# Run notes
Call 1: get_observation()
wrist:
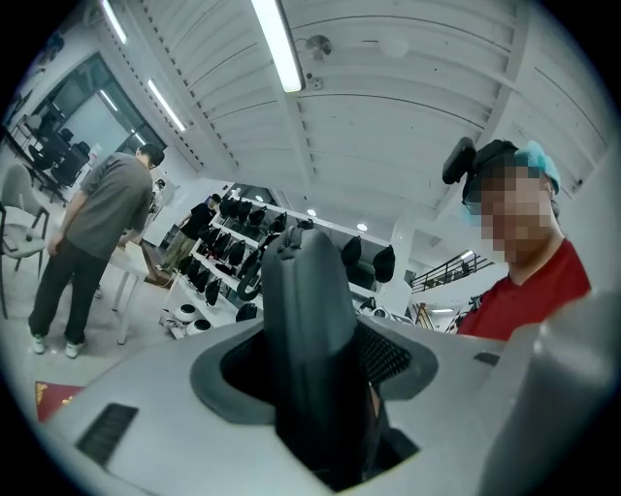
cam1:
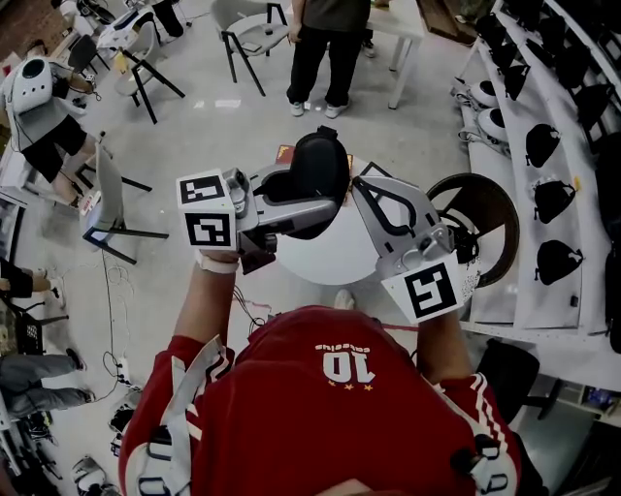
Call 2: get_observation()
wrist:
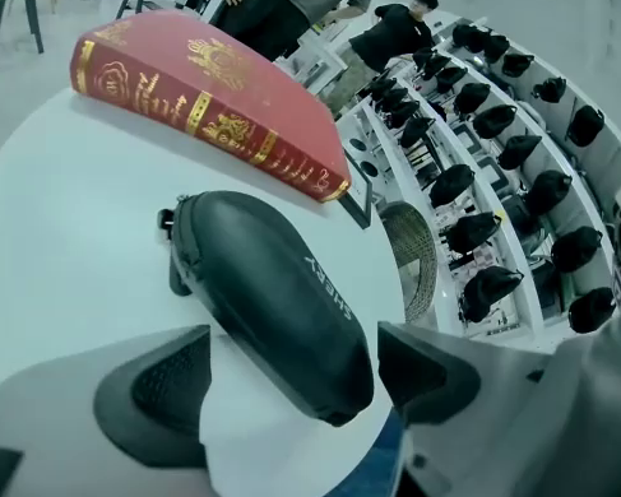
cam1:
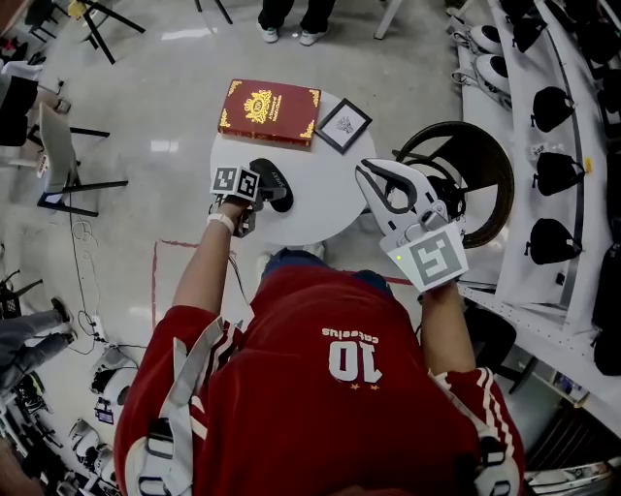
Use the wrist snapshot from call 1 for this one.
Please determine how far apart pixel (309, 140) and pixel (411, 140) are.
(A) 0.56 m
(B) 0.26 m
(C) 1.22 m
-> C
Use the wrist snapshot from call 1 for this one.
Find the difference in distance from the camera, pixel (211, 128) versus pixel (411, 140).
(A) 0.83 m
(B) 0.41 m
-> A
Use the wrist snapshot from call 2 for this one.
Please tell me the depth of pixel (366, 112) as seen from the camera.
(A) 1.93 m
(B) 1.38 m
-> B
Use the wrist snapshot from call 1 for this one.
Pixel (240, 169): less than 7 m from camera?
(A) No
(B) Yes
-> B
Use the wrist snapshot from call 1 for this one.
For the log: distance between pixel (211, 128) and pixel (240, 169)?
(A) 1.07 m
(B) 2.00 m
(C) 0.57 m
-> A
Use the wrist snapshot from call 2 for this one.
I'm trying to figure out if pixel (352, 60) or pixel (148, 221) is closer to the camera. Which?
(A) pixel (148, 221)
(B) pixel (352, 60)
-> A
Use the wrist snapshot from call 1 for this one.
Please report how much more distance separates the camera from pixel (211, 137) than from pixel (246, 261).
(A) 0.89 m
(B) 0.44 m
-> A
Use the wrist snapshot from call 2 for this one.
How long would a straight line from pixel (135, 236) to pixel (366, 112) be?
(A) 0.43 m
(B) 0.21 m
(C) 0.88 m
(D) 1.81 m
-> D
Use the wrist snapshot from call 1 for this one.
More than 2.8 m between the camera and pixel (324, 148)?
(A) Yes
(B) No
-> B
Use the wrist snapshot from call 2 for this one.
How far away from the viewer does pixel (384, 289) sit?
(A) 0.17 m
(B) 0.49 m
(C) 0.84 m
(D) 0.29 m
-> D
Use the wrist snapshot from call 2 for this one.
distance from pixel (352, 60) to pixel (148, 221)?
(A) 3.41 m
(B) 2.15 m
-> B
